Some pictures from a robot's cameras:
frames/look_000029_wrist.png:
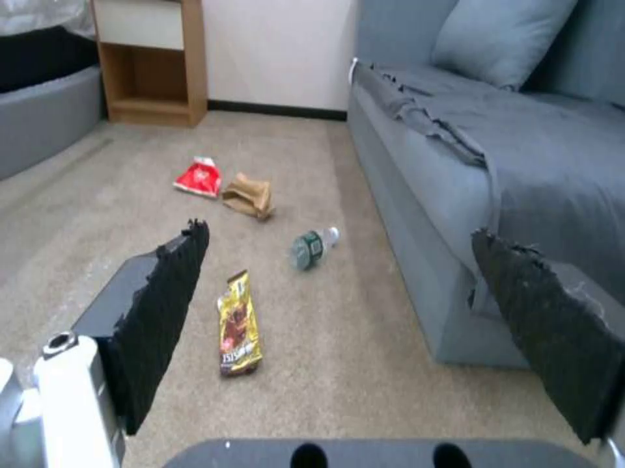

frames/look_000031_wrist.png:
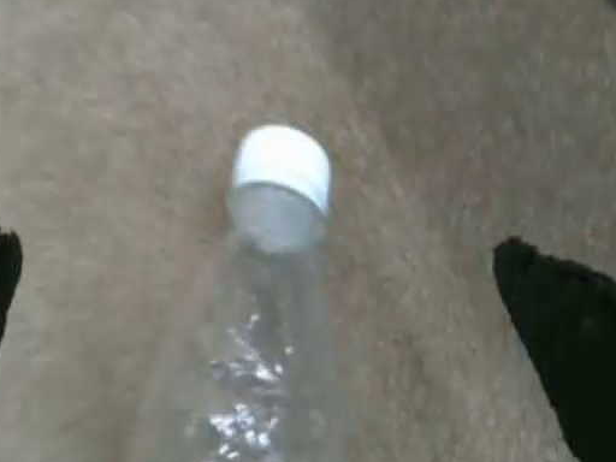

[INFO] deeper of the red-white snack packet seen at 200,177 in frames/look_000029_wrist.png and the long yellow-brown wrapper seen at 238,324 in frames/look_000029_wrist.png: the red-white snack packet
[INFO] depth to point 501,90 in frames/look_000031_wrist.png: 26.4 centimetres
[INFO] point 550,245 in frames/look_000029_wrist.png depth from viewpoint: 45.2 centimetres
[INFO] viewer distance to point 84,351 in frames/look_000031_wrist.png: 19.5 centimetres
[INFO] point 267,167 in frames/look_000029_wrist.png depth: 127.8 centimetres
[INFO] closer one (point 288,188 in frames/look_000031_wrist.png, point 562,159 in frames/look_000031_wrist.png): point 288,188 in frames/look_000031_wrist.png
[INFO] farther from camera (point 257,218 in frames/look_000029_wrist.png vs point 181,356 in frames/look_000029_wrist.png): point 257,218 in frames/look_000029_wrist.png
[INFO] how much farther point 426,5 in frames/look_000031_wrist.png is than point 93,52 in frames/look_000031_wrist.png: 4.0 centimetres
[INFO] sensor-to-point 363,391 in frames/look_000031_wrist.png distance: 21.3 centimetres
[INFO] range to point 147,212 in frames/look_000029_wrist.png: 93.9 centimetres
